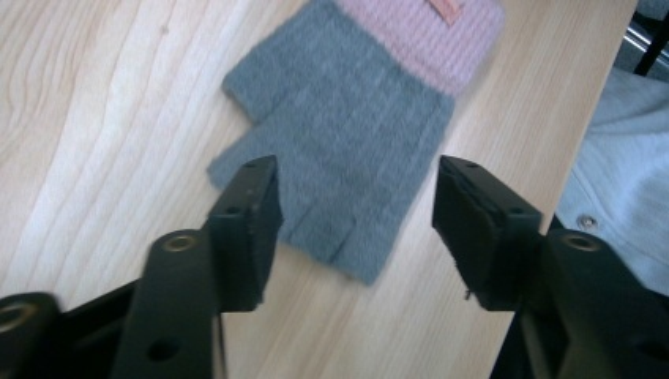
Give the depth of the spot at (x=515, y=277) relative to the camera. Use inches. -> 3.1
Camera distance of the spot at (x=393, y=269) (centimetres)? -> 17.7
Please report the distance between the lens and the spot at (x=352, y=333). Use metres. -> 0.171
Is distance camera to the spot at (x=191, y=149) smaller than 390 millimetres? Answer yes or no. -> yes
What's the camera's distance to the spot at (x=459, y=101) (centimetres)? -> 19.3
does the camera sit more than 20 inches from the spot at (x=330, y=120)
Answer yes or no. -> no
